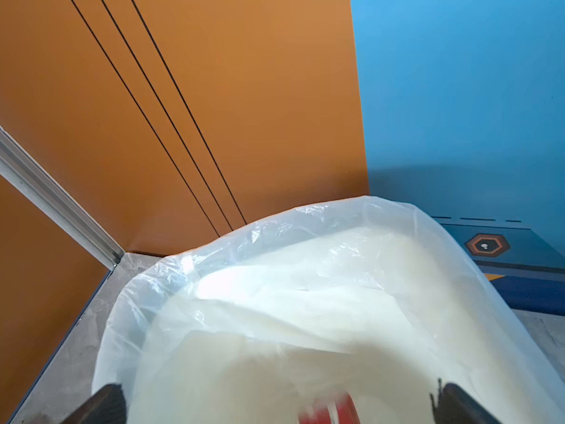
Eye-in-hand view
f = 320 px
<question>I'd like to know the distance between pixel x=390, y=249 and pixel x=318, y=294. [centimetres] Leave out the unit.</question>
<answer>8.0</answer>
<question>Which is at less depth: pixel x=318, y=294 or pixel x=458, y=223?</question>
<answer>pixel x=318, y=294</answer>
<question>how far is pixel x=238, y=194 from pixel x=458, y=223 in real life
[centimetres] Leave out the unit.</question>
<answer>29.2</answer>
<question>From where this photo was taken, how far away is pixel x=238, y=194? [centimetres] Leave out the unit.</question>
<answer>47.1</answer>
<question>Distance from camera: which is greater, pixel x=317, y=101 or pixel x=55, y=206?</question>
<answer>pixel x=55, y=206</answer>
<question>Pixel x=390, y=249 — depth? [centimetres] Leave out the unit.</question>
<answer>23.4</answer>
